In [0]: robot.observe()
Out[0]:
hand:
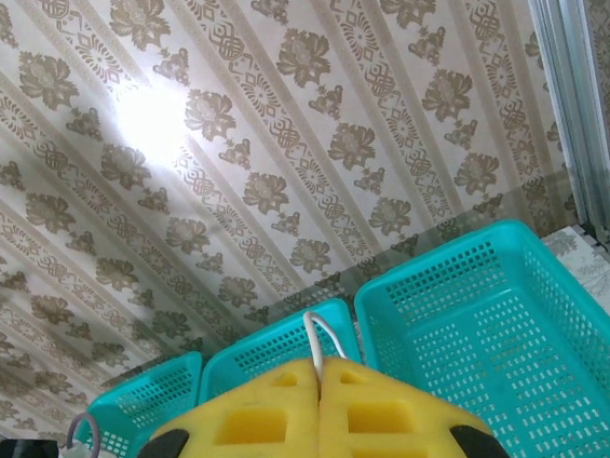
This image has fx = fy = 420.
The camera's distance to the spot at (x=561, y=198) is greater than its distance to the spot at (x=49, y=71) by 0.15 m.
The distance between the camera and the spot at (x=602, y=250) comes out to 0.62 m.
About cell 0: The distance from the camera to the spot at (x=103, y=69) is 0.50 m.
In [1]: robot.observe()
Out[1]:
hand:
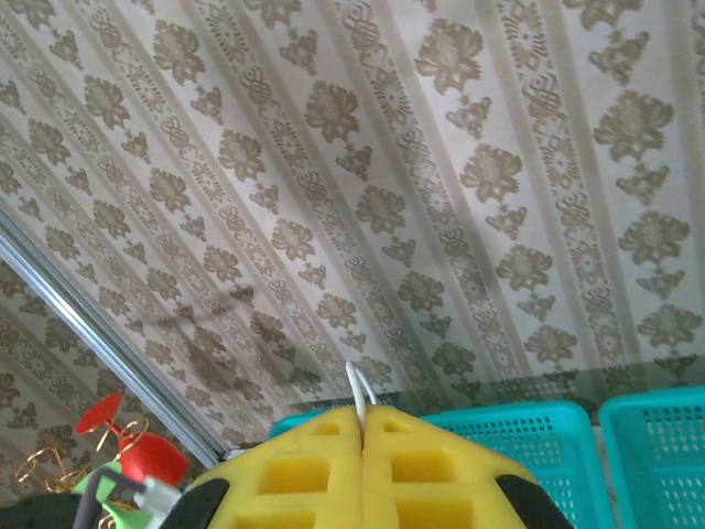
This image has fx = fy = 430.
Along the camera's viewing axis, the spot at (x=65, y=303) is 0.79 m out.
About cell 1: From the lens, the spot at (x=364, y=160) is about 0.52 m away.
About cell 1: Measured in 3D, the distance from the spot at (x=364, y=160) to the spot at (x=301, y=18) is 0.16 m.
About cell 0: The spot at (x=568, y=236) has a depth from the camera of 0.64 m.
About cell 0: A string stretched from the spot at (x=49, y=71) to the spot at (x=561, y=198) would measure 0.74 m.
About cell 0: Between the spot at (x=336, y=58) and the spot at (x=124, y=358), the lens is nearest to the spot at (x=336, y=58).
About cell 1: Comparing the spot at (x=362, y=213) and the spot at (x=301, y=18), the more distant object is the spot at (x=362, y=213).
